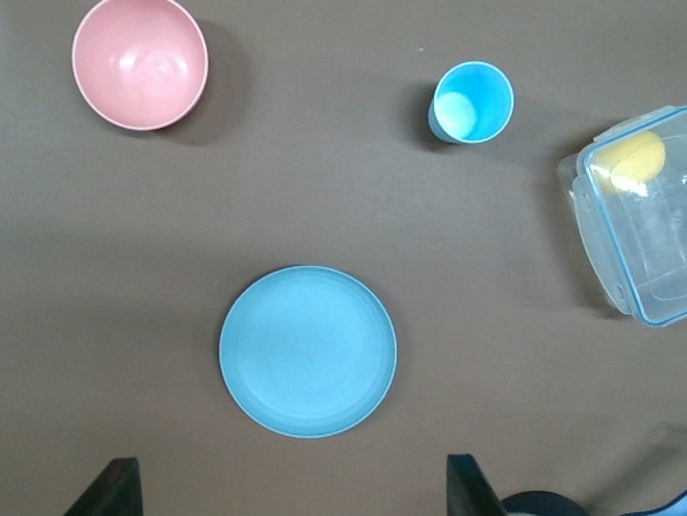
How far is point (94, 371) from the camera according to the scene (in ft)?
1.97

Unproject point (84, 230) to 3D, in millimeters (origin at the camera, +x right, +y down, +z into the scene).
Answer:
(-297, -32, 586)

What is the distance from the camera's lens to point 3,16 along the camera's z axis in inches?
22.21

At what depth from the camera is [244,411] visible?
0.61m

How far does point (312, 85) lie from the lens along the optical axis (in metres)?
0.58

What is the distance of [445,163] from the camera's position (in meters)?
0.59

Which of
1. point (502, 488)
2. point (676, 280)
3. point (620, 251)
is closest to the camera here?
point (620, 251)

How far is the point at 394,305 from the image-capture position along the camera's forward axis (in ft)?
1.99

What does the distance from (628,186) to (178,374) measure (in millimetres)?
537

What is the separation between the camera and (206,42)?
574mm

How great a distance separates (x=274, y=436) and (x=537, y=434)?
0.32 metres

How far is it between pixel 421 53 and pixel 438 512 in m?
0.54

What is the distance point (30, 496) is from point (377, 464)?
1.395 feet

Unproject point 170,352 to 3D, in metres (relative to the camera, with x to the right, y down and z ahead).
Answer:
(-0.204, 0.111, 0.602)

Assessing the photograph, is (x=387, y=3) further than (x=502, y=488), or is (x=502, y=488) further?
(x=502, y=488)

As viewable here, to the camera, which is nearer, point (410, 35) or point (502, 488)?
point (410, 35)

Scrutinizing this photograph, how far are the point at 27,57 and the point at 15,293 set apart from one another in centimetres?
26.7

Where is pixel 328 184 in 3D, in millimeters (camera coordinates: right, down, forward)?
(-17, -83, 592)

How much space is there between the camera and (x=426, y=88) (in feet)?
1.92

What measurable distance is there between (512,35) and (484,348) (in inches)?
13.98

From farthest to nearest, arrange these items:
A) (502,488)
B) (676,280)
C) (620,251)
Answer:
(502,488) > (676,280) > (620,251)

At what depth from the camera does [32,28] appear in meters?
0.57

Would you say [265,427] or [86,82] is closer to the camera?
[86,82]
